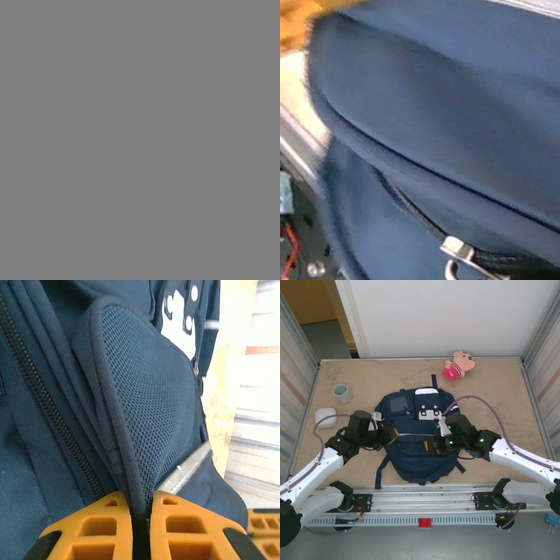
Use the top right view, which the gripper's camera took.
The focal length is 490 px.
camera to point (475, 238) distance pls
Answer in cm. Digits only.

9.6

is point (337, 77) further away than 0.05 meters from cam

Yep

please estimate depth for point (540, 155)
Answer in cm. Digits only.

9.6

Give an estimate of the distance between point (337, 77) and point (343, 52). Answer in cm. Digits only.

0.7

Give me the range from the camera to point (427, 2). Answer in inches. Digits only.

4.6

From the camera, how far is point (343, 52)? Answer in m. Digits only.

0.123

